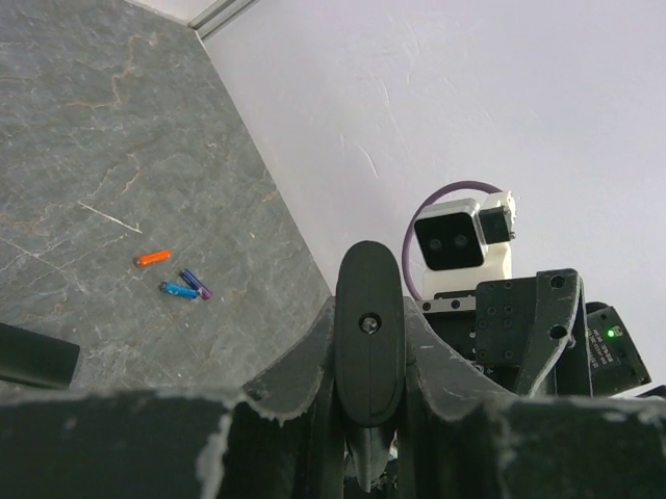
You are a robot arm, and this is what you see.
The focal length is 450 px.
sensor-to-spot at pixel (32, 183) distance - 0.419 meters
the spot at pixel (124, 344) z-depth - 0.426 meters
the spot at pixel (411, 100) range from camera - 0.746 meters
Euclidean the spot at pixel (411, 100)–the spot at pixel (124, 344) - 0.565 meters
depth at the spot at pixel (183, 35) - 0.761 meters
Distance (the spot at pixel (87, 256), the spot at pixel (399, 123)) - 0.518 meters
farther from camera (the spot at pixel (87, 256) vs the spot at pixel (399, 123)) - the spot at pixel (399, 123)
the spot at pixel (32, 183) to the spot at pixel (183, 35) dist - 0.450 meters
